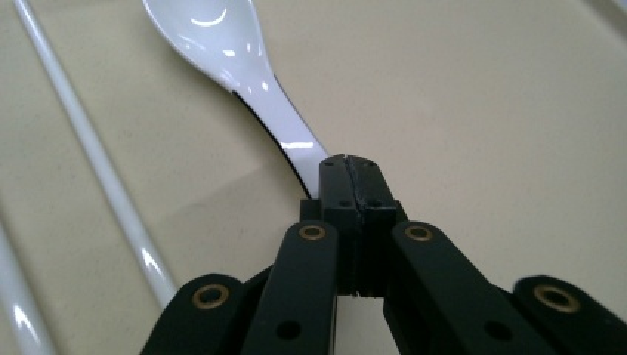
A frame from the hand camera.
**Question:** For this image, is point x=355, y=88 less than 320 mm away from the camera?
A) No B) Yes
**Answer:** B

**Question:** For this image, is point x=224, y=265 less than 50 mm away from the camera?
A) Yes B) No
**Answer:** B

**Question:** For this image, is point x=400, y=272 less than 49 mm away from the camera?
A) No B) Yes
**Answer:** A

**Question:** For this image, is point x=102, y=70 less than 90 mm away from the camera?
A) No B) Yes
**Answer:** A

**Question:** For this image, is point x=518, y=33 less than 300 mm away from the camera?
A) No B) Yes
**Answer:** B

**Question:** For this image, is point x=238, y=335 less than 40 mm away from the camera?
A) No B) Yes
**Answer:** A

